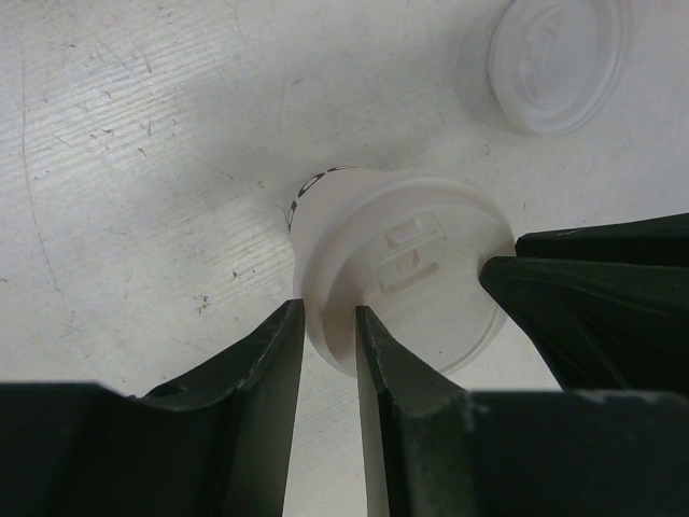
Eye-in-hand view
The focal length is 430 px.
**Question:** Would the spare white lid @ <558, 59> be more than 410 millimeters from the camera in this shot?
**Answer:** no

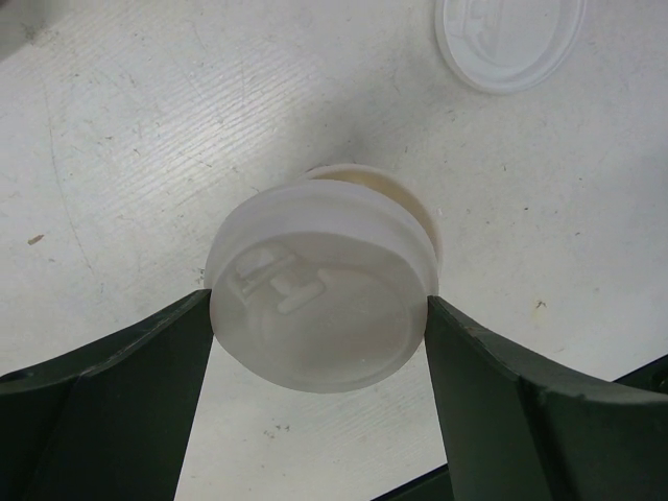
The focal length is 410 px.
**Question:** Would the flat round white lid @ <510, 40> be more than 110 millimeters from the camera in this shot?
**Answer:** yes

